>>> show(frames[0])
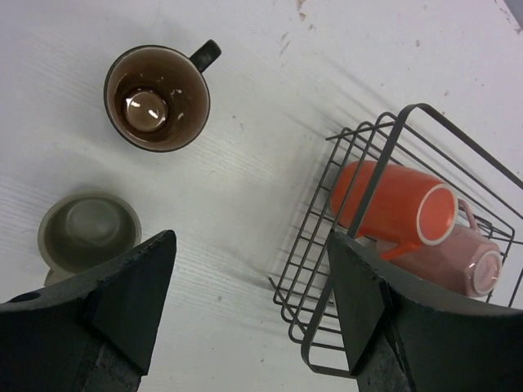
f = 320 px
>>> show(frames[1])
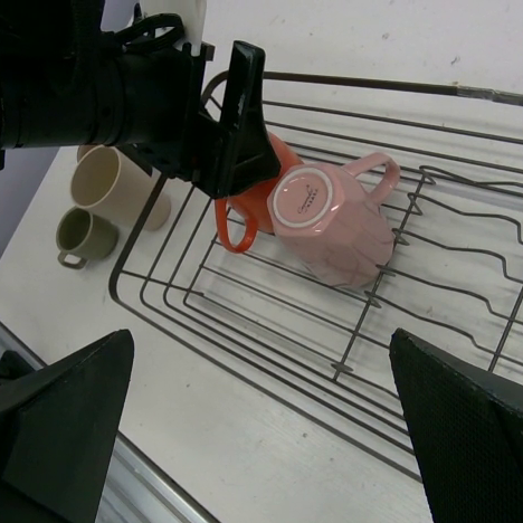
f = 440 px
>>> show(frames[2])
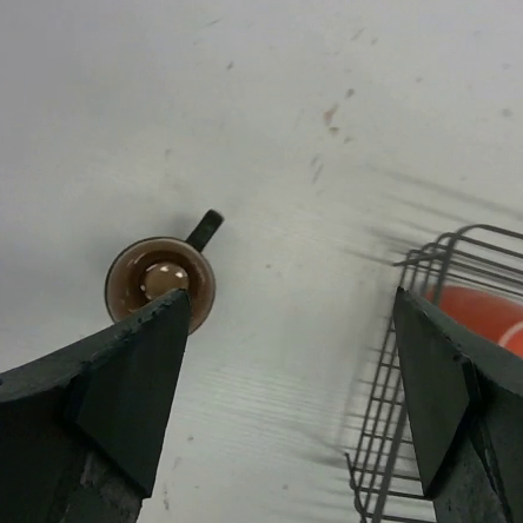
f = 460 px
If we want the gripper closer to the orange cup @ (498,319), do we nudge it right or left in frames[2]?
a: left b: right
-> b
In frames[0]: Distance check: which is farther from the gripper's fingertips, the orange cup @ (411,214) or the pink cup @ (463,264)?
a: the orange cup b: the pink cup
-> b
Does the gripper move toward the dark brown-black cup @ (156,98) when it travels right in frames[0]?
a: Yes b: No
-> b
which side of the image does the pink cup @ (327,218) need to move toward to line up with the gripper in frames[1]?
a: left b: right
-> a
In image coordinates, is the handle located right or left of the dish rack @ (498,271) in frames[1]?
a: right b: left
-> b
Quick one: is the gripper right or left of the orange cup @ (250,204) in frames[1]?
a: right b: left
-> a
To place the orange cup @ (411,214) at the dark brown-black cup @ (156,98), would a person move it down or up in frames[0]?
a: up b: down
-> a
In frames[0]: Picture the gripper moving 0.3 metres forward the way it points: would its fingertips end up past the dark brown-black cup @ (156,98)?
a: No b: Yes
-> b
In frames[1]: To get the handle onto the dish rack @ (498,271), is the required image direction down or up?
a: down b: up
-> a
